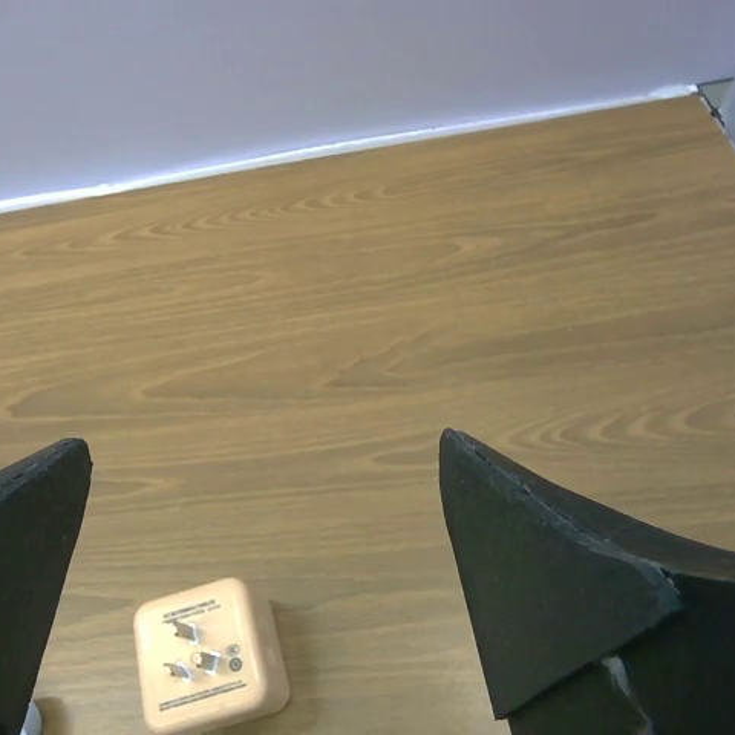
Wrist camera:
Sideways distance, fingertips to the beige adapter cube?
(1) 3 centimeters right (2) 3 centimeters left
2
